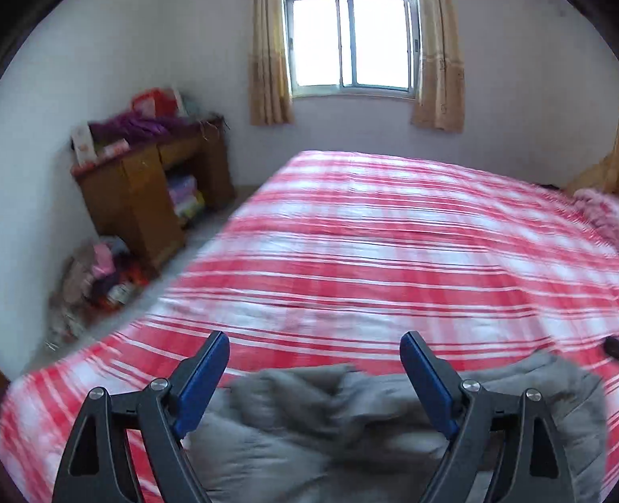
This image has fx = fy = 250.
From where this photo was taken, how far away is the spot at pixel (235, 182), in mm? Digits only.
2071
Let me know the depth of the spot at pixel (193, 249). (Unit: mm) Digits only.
1464
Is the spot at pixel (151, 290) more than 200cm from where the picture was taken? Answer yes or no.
No
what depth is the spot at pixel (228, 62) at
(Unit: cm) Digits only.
146.0
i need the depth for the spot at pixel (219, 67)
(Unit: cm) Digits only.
148.8
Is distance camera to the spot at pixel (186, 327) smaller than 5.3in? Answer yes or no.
No
